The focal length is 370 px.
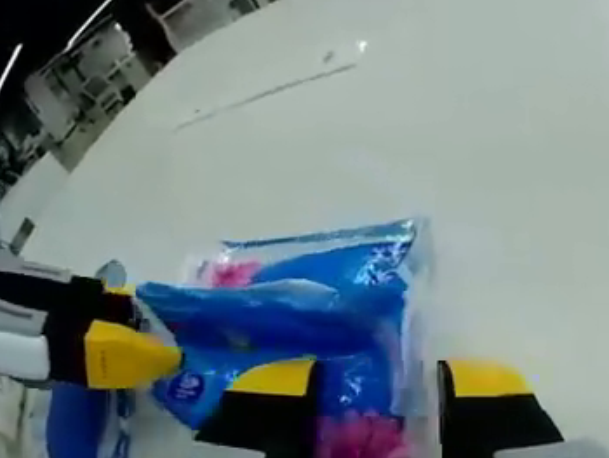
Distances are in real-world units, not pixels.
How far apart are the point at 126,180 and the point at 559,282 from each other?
0.479 meters

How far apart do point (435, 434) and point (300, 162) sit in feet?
0.636

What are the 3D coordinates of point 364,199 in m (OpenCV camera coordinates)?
(0.033, -0.016, 0.198)

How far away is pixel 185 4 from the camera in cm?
246.9

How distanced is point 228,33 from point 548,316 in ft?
2.973

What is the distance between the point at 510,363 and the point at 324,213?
0.129 m

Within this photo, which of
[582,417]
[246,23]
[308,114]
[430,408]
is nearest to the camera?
[582,417]

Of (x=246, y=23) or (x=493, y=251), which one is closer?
(x=493, y=251)

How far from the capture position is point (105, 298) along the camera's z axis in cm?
19.7

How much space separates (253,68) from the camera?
1.549 ft

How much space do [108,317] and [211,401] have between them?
8.8cm

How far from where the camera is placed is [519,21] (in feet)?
0.795

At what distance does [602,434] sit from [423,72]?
0.262m

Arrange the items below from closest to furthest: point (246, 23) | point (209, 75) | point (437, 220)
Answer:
point (437, 220), point (209, 75), point (246, 23)

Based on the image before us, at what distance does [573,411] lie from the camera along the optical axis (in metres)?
0.085

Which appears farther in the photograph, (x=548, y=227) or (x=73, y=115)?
(x=73, y=115)

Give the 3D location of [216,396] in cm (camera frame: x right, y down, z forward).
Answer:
(-4.3, 7.7, 15.5)

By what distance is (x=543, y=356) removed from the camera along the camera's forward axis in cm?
10.3

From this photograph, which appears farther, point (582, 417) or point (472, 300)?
point (472, 300)

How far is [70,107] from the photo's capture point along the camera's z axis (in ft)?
15.114

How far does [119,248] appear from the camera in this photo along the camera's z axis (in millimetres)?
326

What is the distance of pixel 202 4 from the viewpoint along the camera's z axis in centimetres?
250.7

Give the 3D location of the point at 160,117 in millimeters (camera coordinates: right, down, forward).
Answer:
(-246, -177, 563)
